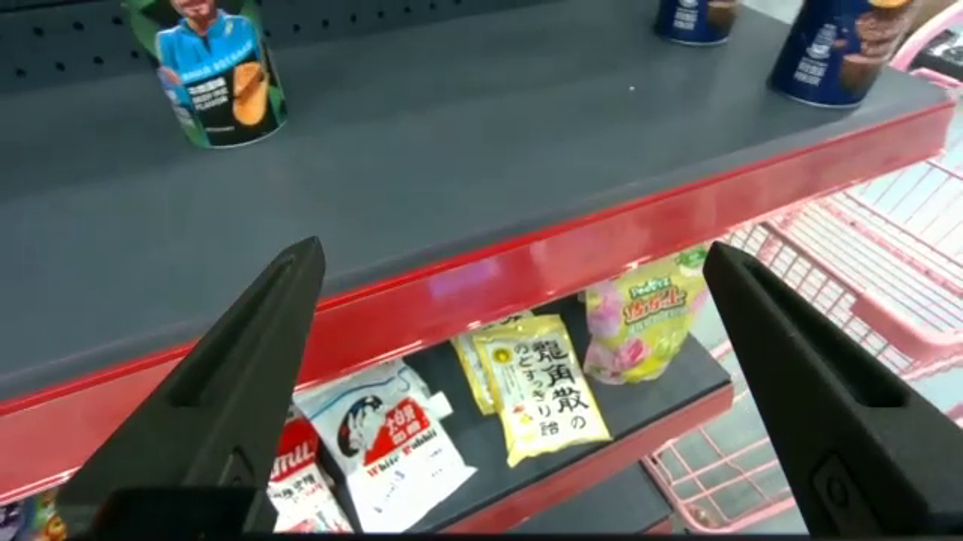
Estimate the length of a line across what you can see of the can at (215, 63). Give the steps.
Real size ≈ 6.3 cm
Edge pixels: (160, 80), (267, 48)
Apparent size = sqrt((267 - 160)^2 + (80 - 48)^2) = 112 px
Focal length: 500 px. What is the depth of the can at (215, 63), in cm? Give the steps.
Distance from the camera = focal length * real size / apparent size = 500 * 6.3 / 112 = 28.1 cm
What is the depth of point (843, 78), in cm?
33.3
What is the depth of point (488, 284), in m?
0.251
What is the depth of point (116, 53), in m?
0.374
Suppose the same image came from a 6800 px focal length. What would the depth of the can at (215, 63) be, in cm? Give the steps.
Distance from the camera = focal length * real size / apparent size = 6800 * 6.3 / 112 = 382.5 cm
